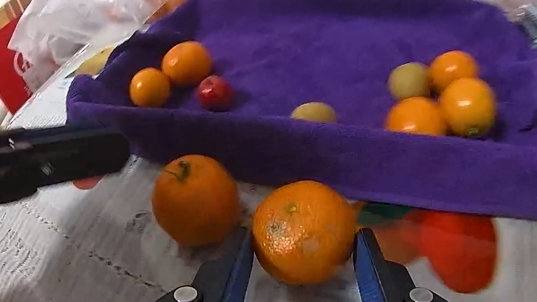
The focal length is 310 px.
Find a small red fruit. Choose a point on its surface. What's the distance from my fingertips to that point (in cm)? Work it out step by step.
Where the fingertips would meet: at (306, 242), depth ≈ 12.9 cm
Small red fruit: at (214, 91), depth ≈ 20.0 cm
Ahead = object depth − fingertip depth = 20.0 − 12.9 = 7.1 cm
Right of the fingertips ≈ -6.1 cm
Down from the fingertips ≈ -8.1 cm
Distance = √(ahead² + right² + down²) = √(7.1² + (-6.1)² + (-8.1)²) = 12.4 cm
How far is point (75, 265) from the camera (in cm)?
13.9
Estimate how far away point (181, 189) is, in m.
0.13
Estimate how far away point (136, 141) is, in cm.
17.9
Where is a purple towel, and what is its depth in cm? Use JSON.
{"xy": [347, 37], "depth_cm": 26.1}
